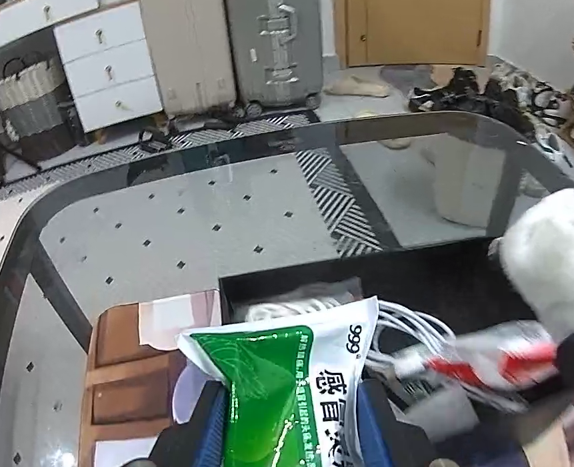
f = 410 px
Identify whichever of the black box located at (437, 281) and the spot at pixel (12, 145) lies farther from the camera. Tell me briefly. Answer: That would be the spot at pixel (12, 145).
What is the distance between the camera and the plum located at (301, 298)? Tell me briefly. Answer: No plum in view, so I can't say.
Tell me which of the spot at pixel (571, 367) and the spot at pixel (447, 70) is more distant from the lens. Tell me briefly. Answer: The spot at pixel (447, 70) is deeper.
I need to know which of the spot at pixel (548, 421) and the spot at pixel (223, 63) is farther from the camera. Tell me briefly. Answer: Looks like the spot at pixel (223, 63).
